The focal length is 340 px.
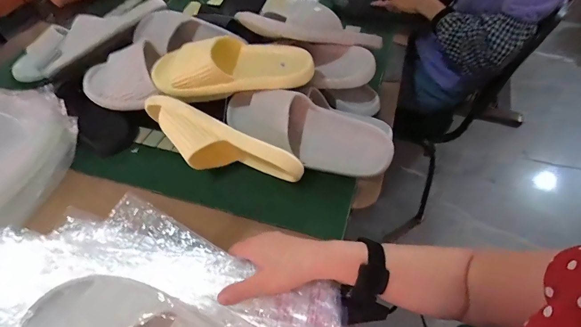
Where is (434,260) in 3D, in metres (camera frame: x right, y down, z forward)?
(0.178, 0.120, 0.415)

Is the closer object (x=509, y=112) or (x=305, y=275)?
(x=305, y=275)

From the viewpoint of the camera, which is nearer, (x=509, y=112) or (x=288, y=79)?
(x=288, y=79)

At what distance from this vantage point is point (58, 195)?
578mm

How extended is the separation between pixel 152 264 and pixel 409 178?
4.465 feet

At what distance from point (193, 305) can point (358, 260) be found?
0.672ft

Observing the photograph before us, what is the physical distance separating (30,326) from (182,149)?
0.269 m

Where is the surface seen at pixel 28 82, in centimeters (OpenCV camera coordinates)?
(-58.8, -18.2, 75.3)

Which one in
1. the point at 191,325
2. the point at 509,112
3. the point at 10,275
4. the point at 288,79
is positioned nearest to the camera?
the point at 191,325

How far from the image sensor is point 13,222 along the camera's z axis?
547 mm

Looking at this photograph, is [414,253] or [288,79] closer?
[414,253]

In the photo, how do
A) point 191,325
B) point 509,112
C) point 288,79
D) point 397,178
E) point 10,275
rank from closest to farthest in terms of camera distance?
1. point 191,325
2. point 10,275
3. point 288,79
4. point 397,178
5. point 509,112

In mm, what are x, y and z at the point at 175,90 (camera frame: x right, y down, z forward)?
(-192, -121, 561)

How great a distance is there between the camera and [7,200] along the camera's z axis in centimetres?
55.6

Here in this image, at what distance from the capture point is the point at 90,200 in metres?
0.585

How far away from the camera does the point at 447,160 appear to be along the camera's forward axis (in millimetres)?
1531

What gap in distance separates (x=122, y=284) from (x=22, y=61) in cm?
70.0

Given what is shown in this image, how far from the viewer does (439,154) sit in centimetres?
150.5

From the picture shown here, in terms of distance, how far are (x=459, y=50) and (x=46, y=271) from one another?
96.8 cm

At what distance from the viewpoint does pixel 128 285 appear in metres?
0.395

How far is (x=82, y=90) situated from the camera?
1.987ft

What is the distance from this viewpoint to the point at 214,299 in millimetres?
408

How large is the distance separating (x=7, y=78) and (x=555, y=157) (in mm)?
2220
